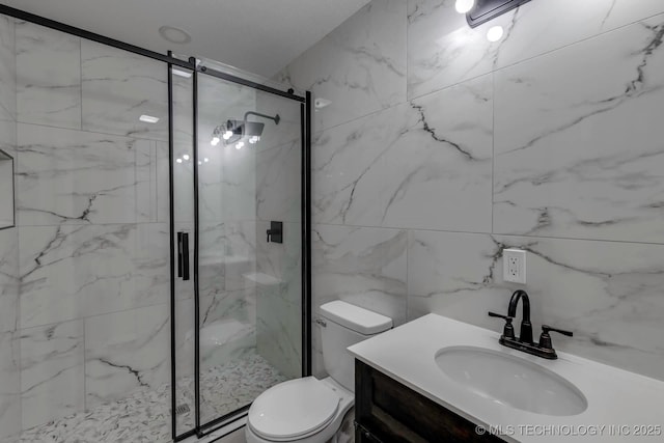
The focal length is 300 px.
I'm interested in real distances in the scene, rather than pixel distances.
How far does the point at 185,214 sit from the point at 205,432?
1.22m

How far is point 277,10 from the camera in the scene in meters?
1.67

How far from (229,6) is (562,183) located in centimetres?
181

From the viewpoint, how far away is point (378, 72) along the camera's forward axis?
62.4 inches

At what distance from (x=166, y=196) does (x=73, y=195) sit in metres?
0.51

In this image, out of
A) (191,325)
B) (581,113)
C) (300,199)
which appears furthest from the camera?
(300,199)

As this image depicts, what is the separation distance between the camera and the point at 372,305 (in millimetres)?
1622

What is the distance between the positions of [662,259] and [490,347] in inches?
21.1

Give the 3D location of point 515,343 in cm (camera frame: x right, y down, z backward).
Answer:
(62, 42, -101)

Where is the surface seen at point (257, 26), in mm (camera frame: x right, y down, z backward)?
(-450, -1182, -1806)

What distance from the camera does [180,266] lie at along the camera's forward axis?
162cm

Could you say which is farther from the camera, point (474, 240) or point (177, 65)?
point (177, 65)

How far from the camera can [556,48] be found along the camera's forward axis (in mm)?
993

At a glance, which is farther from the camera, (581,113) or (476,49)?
(476,49)

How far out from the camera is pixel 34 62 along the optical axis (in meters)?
1.73

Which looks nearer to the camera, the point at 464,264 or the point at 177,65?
the point at 464,264

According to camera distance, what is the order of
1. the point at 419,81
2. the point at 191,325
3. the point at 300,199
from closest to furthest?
the point at 419,81
the point at 191,325
the point at 300,199

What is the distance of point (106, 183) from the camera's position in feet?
6.44

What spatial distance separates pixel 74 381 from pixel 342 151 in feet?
7.25

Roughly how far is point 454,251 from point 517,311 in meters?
0.31

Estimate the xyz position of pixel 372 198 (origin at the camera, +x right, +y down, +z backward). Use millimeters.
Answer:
(221, -123, -1607)

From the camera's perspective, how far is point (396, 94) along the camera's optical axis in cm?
149

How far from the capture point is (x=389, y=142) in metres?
1.52
